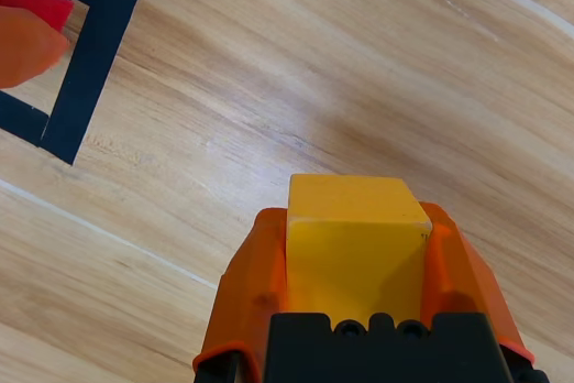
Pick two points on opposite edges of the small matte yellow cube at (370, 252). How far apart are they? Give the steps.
Real size ≈ 3.9 cm
Edge pixels: (286, 248), (423, 255)
Apparent size = √((423 - 286)² + (255 - 248)²) = 137 px
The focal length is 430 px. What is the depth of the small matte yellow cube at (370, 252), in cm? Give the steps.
Distance = focal length × real size / apparent size = 430 × 3.9 / 137 = 12.2 cm
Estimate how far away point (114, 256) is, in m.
0.25
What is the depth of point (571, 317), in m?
0.26
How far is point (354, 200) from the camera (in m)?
0.13
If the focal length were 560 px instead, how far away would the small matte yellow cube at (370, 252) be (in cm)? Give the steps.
Distance = focal length × real size / apparent size = 560 × 3.9 / 137 = 15.9 cm
